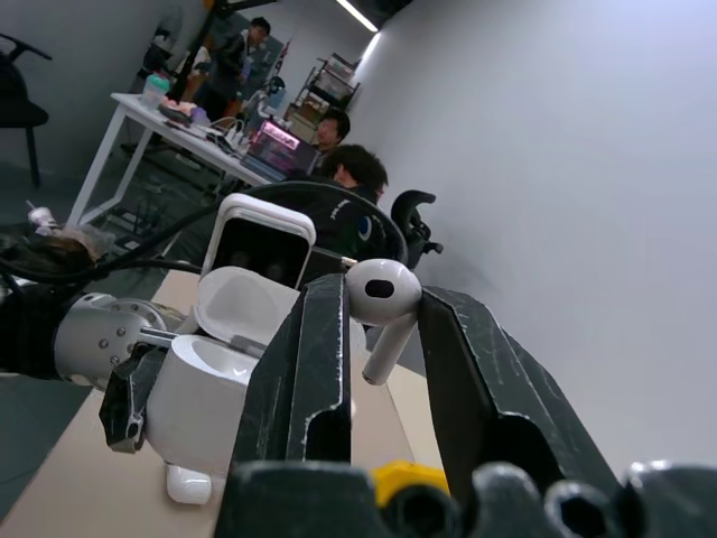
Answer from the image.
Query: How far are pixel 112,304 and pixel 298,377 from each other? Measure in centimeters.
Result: Estimated: 25 cm.
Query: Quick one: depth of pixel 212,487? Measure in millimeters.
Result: The depth is 345 mm.
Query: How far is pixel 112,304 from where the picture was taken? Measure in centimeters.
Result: Approximately 27 cm.
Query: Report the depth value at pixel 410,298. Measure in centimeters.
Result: Maybe 10 cm.
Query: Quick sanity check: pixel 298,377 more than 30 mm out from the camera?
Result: yep
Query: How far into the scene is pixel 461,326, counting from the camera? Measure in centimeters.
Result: Close to 7 cm.
